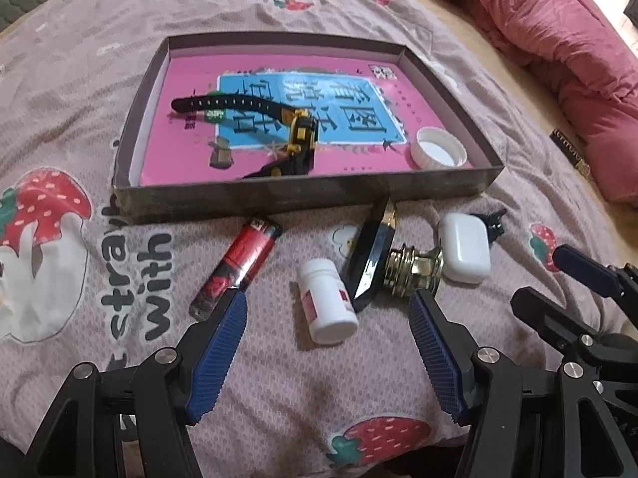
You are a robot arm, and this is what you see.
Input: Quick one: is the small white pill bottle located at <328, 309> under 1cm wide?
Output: Nope.
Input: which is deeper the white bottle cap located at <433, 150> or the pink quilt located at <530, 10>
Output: The pink quilt.
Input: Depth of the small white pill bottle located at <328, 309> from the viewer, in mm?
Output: Around 160mm.
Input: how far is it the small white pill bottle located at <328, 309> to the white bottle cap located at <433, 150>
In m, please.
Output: I get 0.181m.
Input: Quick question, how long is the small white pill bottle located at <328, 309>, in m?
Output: I'd guess 0.052m.
